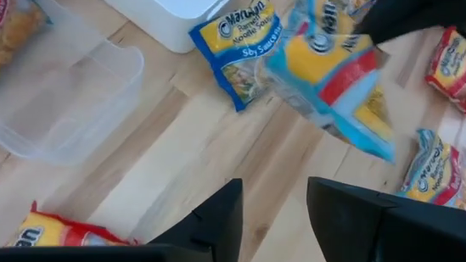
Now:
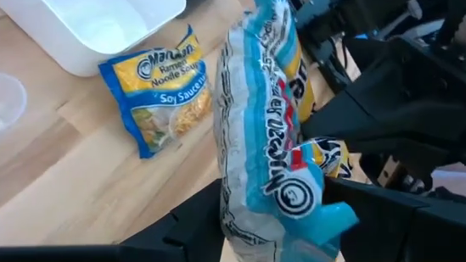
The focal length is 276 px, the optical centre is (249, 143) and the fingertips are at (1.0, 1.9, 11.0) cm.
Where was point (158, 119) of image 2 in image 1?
[244, 72]
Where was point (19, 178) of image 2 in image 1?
[153, 131]
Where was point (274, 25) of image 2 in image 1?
out of view
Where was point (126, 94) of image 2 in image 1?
[214, 55]
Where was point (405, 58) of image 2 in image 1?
out of view
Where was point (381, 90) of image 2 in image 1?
out of view
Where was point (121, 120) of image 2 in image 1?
[215, 79]
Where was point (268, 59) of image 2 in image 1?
out of view
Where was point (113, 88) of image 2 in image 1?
[204, 51]
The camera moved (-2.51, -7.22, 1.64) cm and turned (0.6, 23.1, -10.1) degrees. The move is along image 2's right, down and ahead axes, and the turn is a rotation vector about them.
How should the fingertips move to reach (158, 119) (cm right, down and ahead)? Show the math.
In image 1: (244, 72)
Lens distortion: small
Without the rotation = (244, 72) rotated by (-0.6, -23.1, 10.1) degrees = (140, 59)
Shift in y = 59 - 119 = -60 px
Pixels from centre = 59 - 143 = -84 px
Depth = (focal length · move down - pixels from centre · move ahead) / shift = (276 · (-7.22) - (-84) · 1.64) / (-60) = (-1992.72 - (-137.76)) / (-60) = -1854.96 / (-60) = 30.9 cm
Right of the camera = (x - centre x) · depth / focal length = (158 - 249) · 30.9 / 276 = -10.2 cm
Down from the camera = (y - centre y) · depth / focal length = (119 - 143) · 30.9 / 276 = -2.7 cm
Offset = (right, down, depth) - fingertips = (-10.2, -2.7, 30.9) - (1.0, 1.9, 11.0) = (-11.2, -4.6, 19.9) cm
Between the fingers? no
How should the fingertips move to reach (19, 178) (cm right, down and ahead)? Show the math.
In image 1: (153, 131)
Lens distortion: small
Without the rotation = (153, 131) rotated by (-0.6, -23.1, 10.1) degrees = (4, 98)
Shift in y = 98 - 178 = -80 px
Pixels from centre = 98 - 143 = -45 px
Depth = (focal length · move down - pixels from centre · move ahead) / shift = (276 · (-7.22) - (-45) · 1.64) / (-80) = (-1992.72 - (-73.8)) / (-80) = -1918.92 / (-80) = 24.0 cm
Right of the camera ≈ -20.3 cm
Down from the camera ≈ 3.0 cm
Offset = (right, down, depth) - fingertips = (-20.3, 3.0, 24.0) - (1.0, 1.9, 11.0) = (-21.3, 1.1, 13.0) cm
Between the fingers? no
